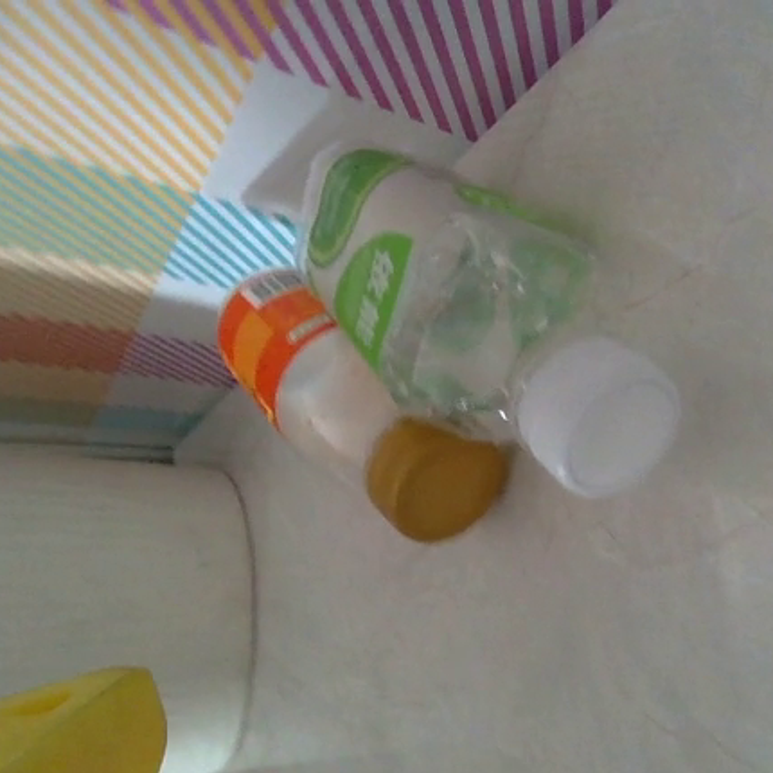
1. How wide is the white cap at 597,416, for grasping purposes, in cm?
3.3
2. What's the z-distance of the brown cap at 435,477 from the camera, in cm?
20.9
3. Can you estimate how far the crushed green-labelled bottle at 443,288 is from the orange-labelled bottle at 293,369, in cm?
9.0
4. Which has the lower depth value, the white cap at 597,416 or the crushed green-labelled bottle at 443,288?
white cap
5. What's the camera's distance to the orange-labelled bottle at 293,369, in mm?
246
